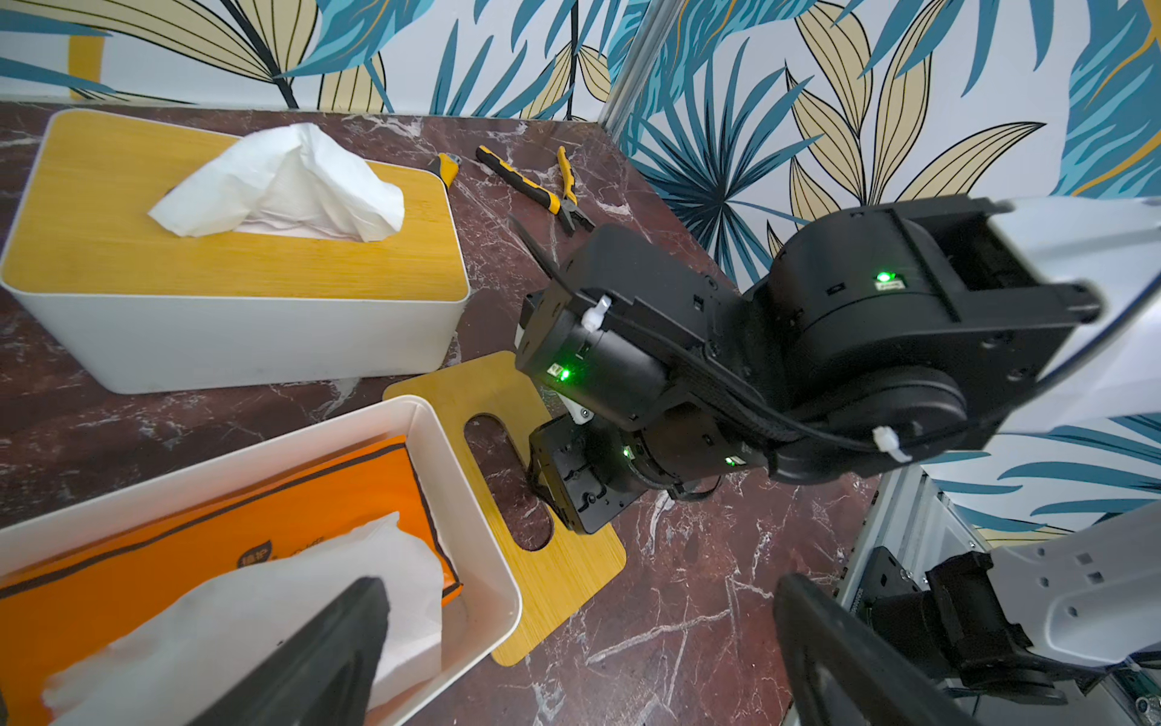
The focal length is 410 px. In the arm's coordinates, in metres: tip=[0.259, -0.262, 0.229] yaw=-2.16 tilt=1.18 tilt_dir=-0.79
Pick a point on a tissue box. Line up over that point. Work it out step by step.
Tissue box: pixel (231, 308)
Where the gripper would land: (443, 650)
Error right in the image ≈ -0.147 m
Error up in the image ≈ 0.137 m
Image right, in the arm's axes = (cos(yaw), sin(yaw)) = (cos(-2.16), sin(-2.16)) = (-0.556, -0.831)
Image up, in the arm's axes = (-sin(yaw), cos(yaw)) = (0.831, -0.556)
Move = error right · image right + error up · image up = -0.147 · (-0.556, -0.831) + 0.137 · (0.831, -0.556) = (0.196, 0.046) m
Target = tip + move = (0.259, -0.262) + (0.196, 0.046) = (0.455, -0.216) m
Length of the move = √(0.196² + 0.046²) = 0.201 m
Lined up to begin with (within 0.02 m)? 0.201 ≥ 0.02, so no
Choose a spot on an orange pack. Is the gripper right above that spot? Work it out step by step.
Orange pack: pixel (344, 495)
Where the gripper would land: (443, 650)
Error right in the image ≈ -0.065 m
Error up in the image ≈ 0.058 m
Image right, in the arm's axes = (cos(yaw), sin(yaw)) = (cos(-2.16), sin(-2.16)) = (-0.556, -0.831)
Image up, in the arm's axes = (-sin(yaw), cos(yaw)) = (0.831, -0.556)
Move = error right · image right + error up · image up = -0.065 · (-0.556, -0.831) + 0.058 · (0.831, -0.556) = (0.084, 0.022) m
Target = tip + move = (0.259, -0.262) + (0.084, 0.022) = (0.343, -0.240) m
Length of the move = √(0.084² + 0.022²) = 0.087 m
Lined up (within 0.02 m)? 0.087 ≥ 0.02, so no
